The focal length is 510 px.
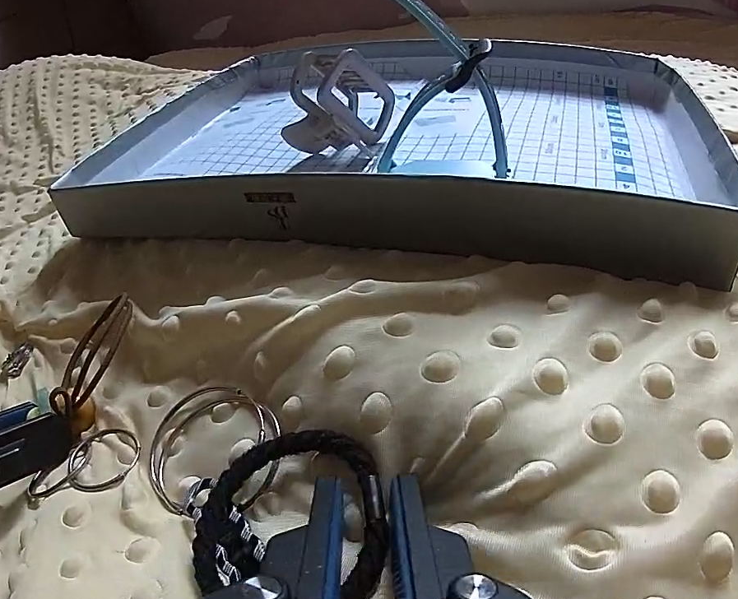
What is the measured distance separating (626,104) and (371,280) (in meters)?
0.261

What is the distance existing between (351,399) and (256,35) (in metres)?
1.298

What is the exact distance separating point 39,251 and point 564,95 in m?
0.374

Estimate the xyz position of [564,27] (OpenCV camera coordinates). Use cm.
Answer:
(37.8, -54.1, 83.5)

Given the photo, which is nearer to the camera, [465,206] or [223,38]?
[465,206]

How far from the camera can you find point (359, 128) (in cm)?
26.2

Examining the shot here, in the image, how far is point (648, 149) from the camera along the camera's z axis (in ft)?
0.780

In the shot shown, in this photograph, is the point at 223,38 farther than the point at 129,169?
Yes

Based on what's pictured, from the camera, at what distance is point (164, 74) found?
0.575m

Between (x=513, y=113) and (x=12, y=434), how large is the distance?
1.008ft

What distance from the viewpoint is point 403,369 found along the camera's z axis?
133 mm

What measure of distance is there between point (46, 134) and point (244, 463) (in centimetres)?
51.6

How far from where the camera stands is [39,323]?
217 mm

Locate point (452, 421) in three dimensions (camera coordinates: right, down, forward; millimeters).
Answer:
(20, 29, 117)

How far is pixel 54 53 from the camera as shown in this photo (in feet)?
2.994

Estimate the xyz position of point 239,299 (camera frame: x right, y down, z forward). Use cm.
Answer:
(-4.5, 0.0, 17.3)

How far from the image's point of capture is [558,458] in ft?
0.336

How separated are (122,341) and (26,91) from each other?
21.26 inches

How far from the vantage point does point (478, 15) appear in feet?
3.284

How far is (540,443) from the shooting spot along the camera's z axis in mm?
106

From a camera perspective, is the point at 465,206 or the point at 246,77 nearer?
the point at 465,206

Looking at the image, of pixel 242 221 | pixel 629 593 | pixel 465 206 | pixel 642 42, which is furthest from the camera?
pixel 642 42

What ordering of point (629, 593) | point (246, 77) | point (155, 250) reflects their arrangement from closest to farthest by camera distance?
point (629, 593) < point (155, 250) < point (246, 77)
